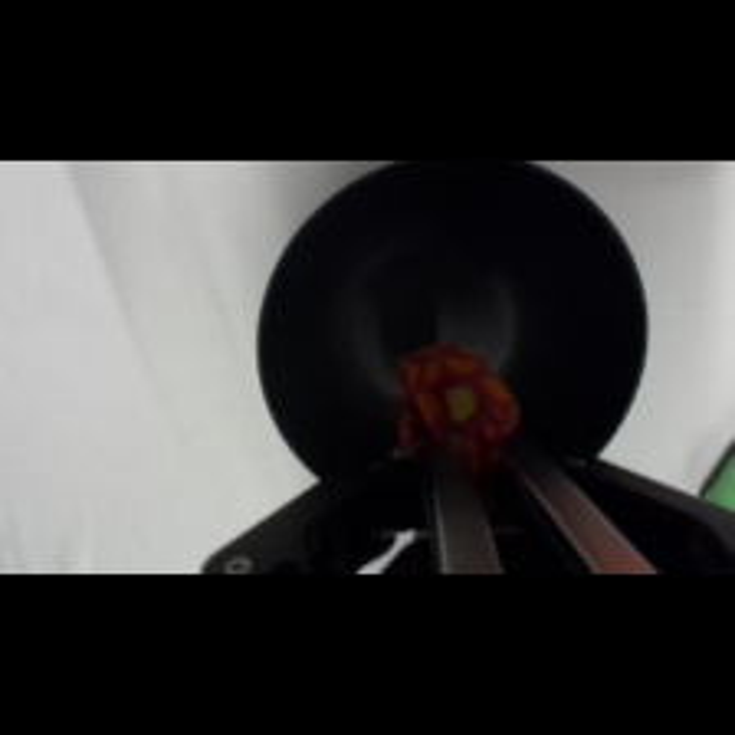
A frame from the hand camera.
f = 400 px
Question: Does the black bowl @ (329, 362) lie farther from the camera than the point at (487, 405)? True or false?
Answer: True.

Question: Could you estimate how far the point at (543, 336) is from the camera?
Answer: 0.223 meters.

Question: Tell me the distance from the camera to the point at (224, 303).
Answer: 0.239 meters.

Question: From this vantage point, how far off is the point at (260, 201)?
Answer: 0.222 meters.

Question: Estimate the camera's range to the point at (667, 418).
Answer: 0.247 meters.

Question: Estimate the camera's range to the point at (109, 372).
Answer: 0.255 meters.

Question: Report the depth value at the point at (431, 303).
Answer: 0.232 meters.

